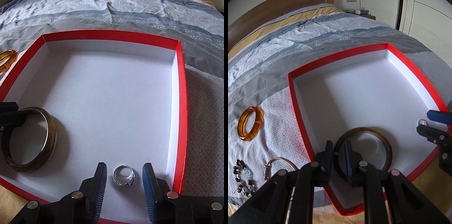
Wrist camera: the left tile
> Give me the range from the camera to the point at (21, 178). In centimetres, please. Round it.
Estimated at 12 cm.
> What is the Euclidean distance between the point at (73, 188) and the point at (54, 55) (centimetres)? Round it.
Best guess: 20 cm.
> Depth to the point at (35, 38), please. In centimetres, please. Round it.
28 cm.
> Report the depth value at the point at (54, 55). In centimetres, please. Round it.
Estimated at 22 cm.
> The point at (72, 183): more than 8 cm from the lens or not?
Yep.
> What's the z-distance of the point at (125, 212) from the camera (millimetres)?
It's 103 mm away.
